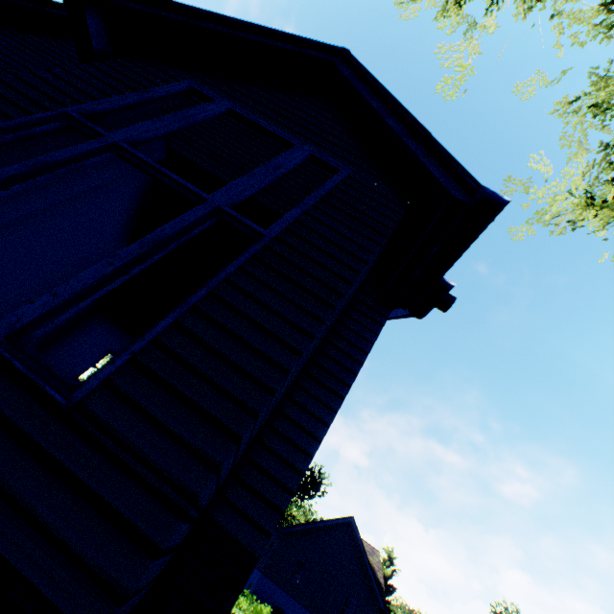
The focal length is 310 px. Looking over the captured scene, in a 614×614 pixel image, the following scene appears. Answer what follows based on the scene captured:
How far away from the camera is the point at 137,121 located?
4.40m

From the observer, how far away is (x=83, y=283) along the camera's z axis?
199 centimetres

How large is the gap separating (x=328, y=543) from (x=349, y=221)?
3371 cm

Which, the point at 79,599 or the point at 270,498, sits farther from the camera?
the point at 270,498

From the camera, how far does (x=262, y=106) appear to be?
4.12 metres

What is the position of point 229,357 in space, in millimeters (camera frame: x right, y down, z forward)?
(-490, 319, 1947)

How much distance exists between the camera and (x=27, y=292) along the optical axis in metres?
10.4

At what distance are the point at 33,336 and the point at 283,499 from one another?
7.04 feet

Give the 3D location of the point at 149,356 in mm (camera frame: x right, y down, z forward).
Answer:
(-940, 294, 1828)

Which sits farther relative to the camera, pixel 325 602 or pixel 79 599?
pixel 325 602

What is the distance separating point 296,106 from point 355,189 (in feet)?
6.27

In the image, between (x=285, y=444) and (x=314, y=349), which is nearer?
(x=285, y=444)

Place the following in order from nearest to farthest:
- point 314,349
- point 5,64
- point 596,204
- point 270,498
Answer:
point 270,498
point 314,349
point 5,64
point 596,204

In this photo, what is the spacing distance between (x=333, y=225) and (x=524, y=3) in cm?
1086

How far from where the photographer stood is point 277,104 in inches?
169

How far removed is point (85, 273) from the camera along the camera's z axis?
2.03 metres

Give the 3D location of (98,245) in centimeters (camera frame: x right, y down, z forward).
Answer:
(-802, -238, 1180)

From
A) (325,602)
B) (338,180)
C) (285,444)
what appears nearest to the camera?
(285,444)

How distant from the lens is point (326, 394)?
3191mm

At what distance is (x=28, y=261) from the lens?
9.86 meters

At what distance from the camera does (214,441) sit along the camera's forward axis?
5.41 ft

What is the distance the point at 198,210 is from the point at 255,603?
24.0 meters

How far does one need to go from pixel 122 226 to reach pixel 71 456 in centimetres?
1313
